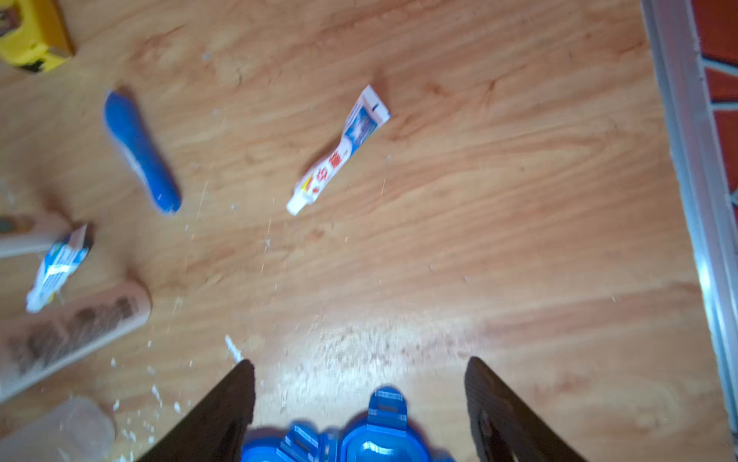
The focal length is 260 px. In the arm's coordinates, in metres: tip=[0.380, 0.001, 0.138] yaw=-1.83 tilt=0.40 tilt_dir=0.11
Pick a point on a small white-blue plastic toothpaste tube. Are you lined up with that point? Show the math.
Small white-blue plastic toothpaste tube: at (339, 151)
Spot straight below the gripper: (385, 277)
Gap right in the image ≈ -0.033 m
Gap up in the image ≈ 0.092 m
Image right, in the arm's axes = (cos(yaw), sin(yaw)) = (cos(-1.83), sin(-1.83)) = (-0.256, -0.967)
Image up, in the arm's axes = (-sin(yaw), cos(yaw)) = (0.967, -0.256)
Move = gap right × image right + gap up × image up = -0.033 × (-0.256, -0.967) + 0.092 × (0.967, -0.256) = (0.097, 0.008) m
New position = tip + move = (0.380, 0.001) + (0.097, 0.008) = (0.477, 0.009) m
Length of the move = √(0.097² + 0.008²) = 0.097 m
Lined up (within 0.02 m)? 0.097 ≥ 0.02, so no
